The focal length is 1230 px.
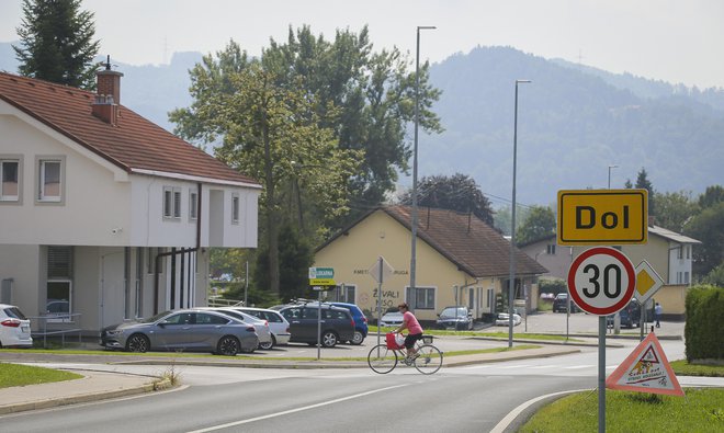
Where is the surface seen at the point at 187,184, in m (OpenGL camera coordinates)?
(-6.56, 1.19, -46.25)

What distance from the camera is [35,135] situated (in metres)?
41.9

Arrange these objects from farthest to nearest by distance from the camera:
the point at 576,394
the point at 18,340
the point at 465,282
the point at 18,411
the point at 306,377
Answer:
the point at 465,282 > the point at 18,340 > the point at 306,377 > the point at 576,394 > the point at 18,411

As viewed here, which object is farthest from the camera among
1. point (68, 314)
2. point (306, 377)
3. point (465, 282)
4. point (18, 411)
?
point (465, 282)

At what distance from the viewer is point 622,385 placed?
13609 millimetres

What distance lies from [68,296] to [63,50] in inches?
1207

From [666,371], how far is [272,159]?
50.1 metres

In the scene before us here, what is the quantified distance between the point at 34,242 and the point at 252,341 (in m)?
9.23

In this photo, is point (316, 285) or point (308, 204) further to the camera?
point (308, 204)

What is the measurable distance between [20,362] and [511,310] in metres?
23.4

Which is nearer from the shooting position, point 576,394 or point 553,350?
point 576,394

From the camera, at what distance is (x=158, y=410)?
19.8m

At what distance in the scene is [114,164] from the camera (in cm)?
4109

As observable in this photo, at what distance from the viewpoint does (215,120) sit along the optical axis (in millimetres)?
64875

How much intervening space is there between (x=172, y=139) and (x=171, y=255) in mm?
5811

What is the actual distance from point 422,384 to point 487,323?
49.5 meters

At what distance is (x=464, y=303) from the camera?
75.4 m

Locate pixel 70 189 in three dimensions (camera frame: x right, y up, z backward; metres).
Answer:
(-9.89, 0.93, -41.88)

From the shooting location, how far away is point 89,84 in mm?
70312

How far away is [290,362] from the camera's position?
34188 mm

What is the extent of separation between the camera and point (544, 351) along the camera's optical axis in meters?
46.8

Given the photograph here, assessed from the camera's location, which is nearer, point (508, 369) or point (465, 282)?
point (508, 369)

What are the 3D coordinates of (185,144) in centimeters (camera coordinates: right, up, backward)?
(-735, 302, -5147)
